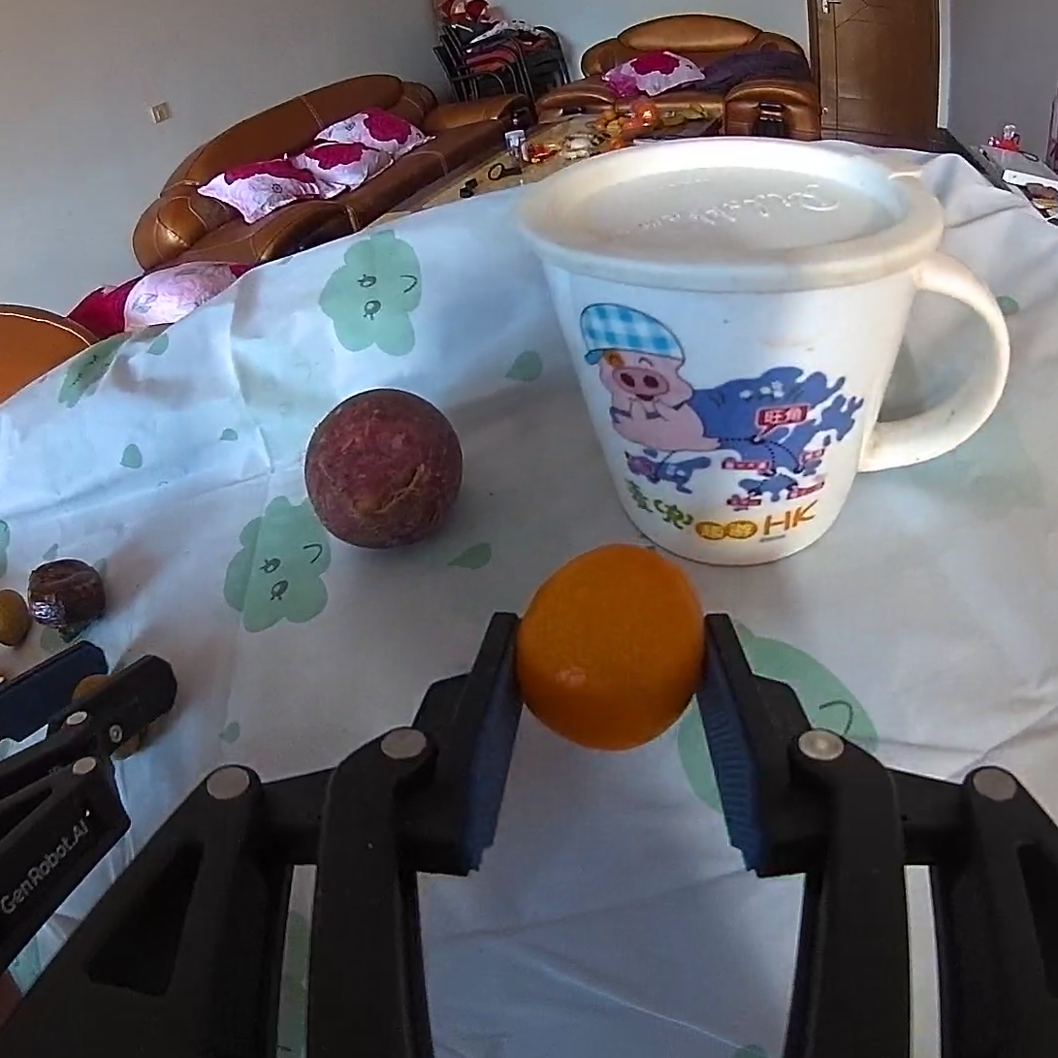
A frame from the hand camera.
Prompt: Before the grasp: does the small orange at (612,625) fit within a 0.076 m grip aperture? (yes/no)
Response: Yes.

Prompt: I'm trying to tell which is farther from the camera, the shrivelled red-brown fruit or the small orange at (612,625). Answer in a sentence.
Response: The shrivelled red-brown fruit is more distant.

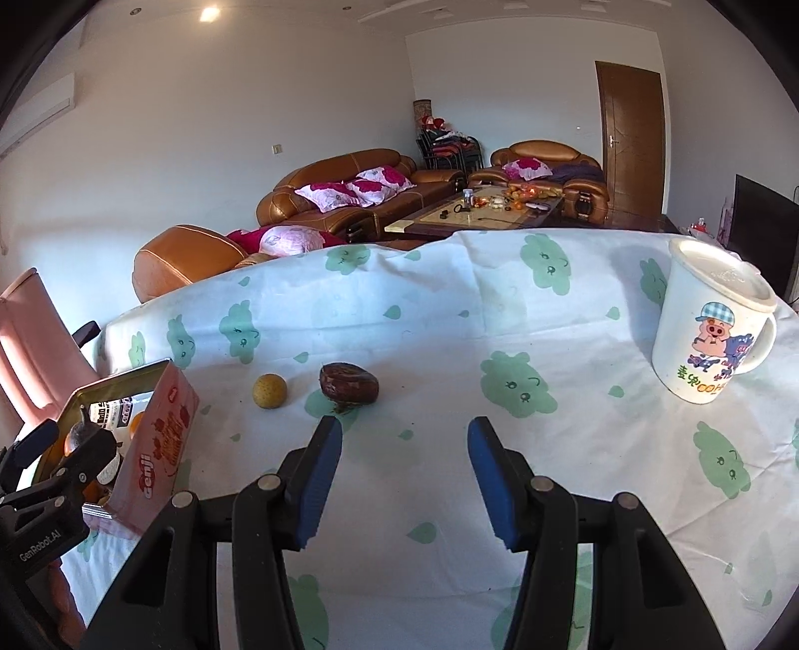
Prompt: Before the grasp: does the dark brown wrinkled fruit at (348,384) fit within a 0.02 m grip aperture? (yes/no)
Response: No.

